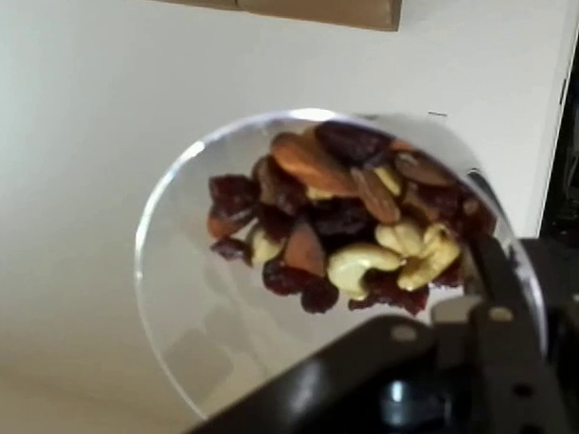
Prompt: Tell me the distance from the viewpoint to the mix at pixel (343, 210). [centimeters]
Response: 17.4 cm.

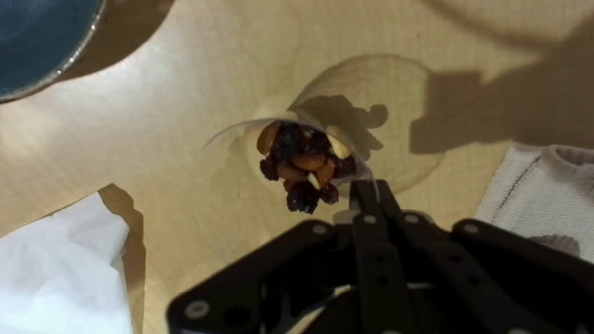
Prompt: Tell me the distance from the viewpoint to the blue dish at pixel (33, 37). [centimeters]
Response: 18.6 cm.

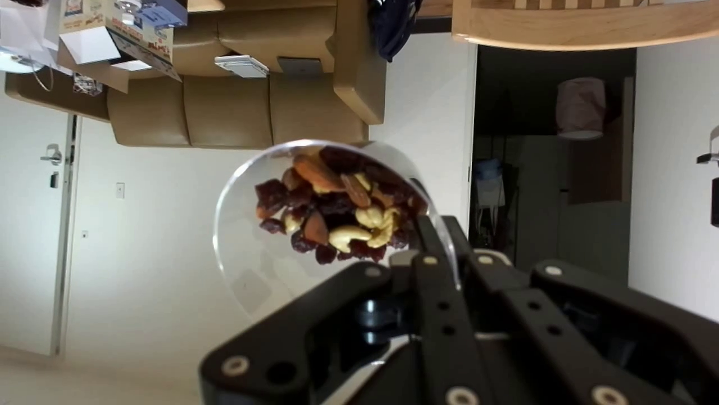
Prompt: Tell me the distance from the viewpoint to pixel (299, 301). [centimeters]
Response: 10.6 cm.

